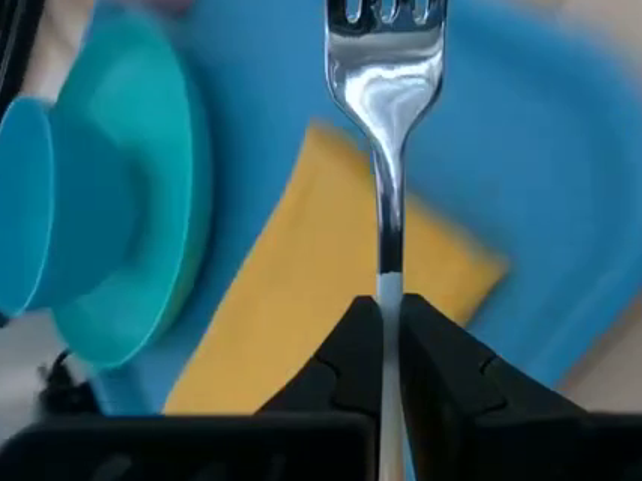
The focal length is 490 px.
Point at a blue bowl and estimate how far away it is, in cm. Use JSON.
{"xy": [60, 197], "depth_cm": 28.6}
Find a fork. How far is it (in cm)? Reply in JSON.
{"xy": [385, 50], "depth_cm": 9.9}
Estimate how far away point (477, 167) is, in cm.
20.5
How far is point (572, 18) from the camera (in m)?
0.182
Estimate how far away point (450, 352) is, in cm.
7.5
